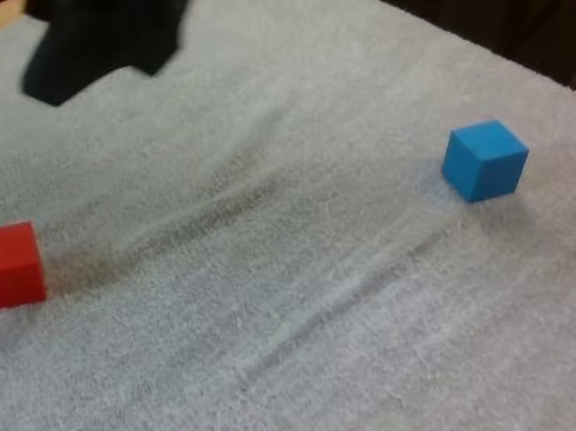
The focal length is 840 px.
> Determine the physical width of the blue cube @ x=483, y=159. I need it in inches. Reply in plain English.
Looks like 2.4 inches.
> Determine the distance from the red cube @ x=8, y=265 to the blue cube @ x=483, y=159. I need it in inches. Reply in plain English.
13.0 inches or so.
